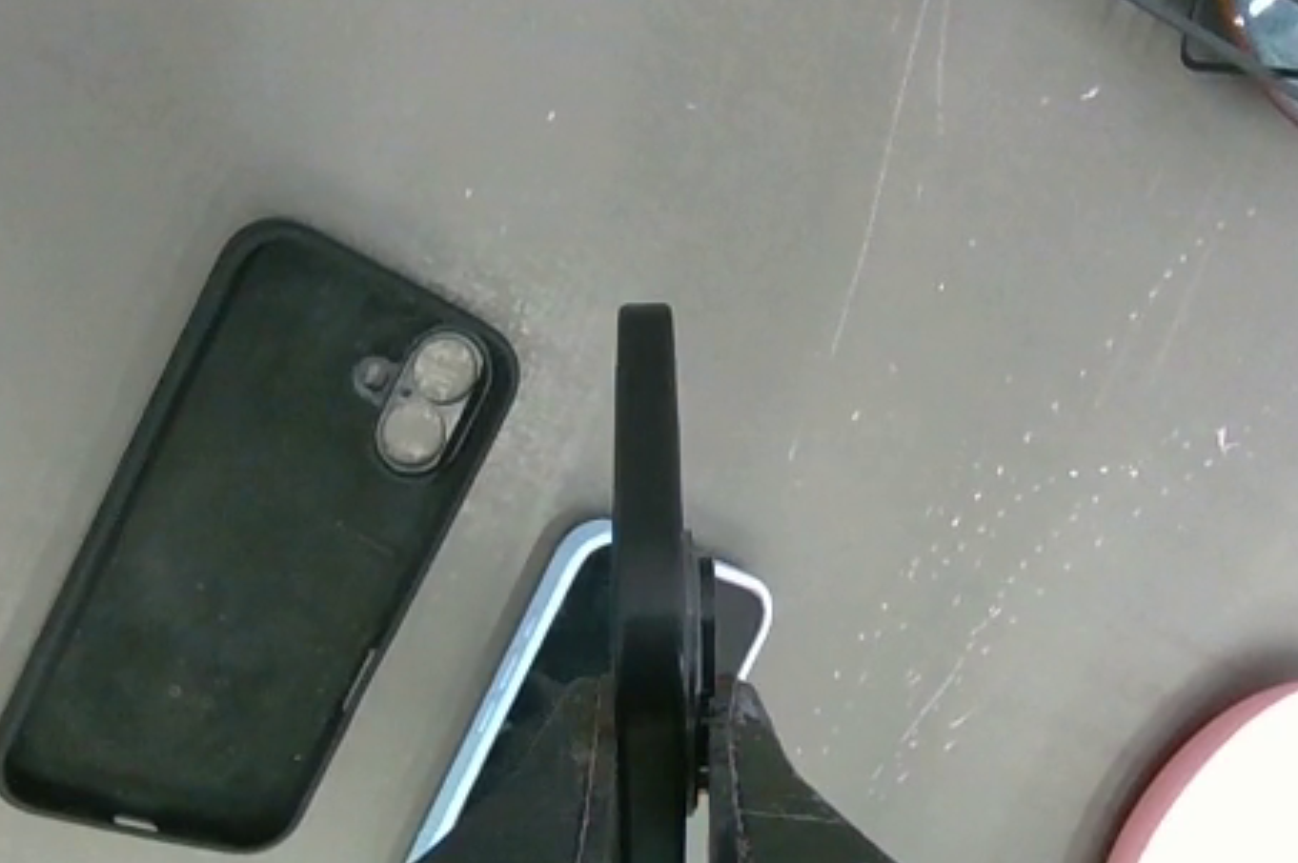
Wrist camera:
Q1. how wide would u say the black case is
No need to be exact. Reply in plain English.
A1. Maybe 8 cm.

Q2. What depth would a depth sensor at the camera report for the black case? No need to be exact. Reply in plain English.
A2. Depth: 27 cm.

